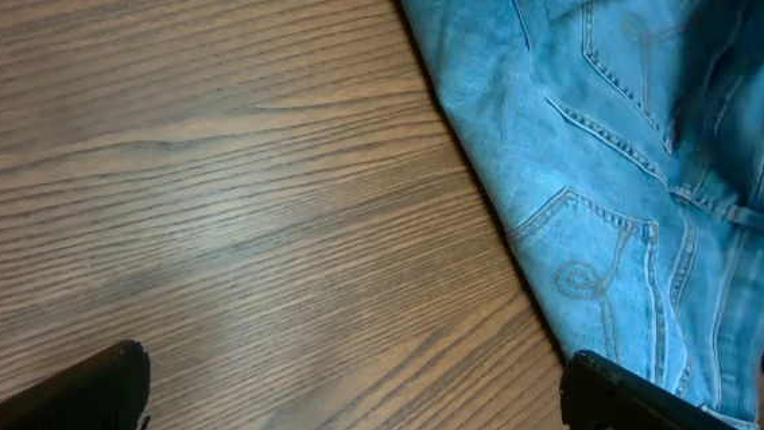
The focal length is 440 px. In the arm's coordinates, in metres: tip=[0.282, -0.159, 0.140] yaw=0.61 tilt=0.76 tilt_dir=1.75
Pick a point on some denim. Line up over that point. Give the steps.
Denim: at (607, 68)
Where the gripper would land: (251, 330)
Gap right in the image ≈ 0.257 m
Gap up in the image ≈ 0.199 m
Image right, in the arm's axes = (cos(yaw), sin(yaw)) = (cos(0.61), sin(0.61)) = (0.820, 0.573)
Image up, in the arm's axes = (-sin(yaw), cos(yaw)) = (-0.573, 0.820)
Move = gap right * image right + gap up * image up = 0.257 * (0.820, 0.573) + 0.199 * (-0.573, 0.820) = (0.097, 0.310) m
Goal = tip + move = (0.282, -0.159) + (0.097, 0.310) = (0.379, 0.151) m
Length of the move = sqrt(0.097^2 + 0.310^2) = 0.325 m
Lined up before moving (within 0.02 m)? 0.325 >= 0.02, so no
